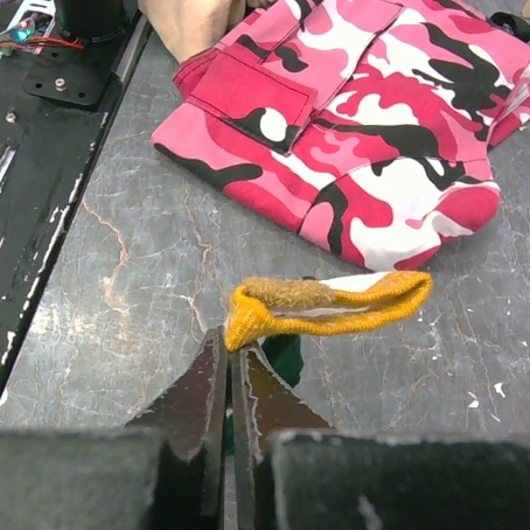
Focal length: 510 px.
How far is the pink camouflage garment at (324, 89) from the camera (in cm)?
44.2
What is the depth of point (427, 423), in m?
0.362
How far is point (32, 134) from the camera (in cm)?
43.5
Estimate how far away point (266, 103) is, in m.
0.422
